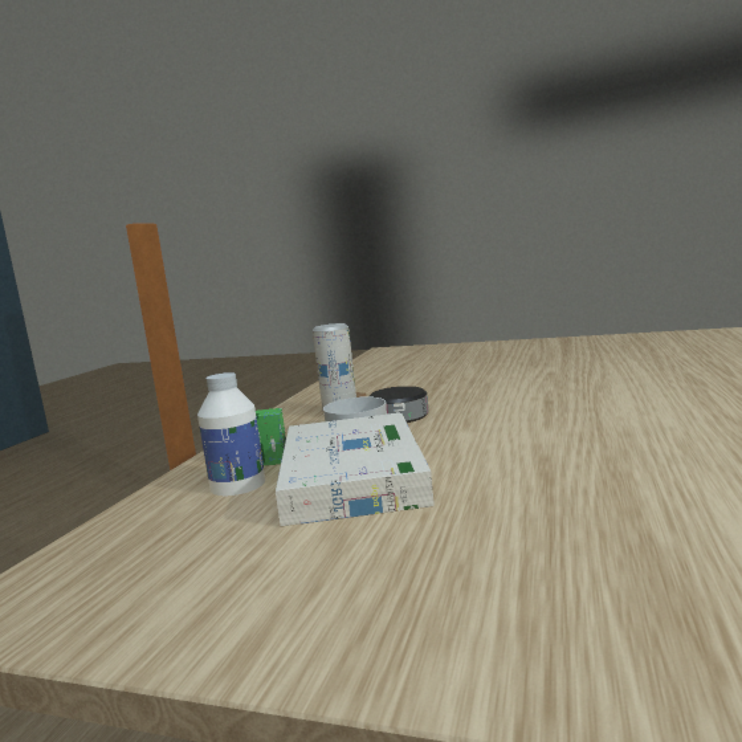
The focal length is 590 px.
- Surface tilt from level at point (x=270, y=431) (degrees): 90
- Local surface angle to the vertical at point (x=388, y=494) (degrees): 0
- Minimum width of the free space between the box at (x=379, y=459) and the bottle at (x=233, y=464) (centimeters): 2.5
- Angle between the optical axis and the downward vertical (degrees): 79
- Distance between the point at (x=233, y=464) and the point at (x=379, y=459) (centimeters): 15.4
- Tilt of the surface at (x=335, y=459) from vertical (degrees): 90
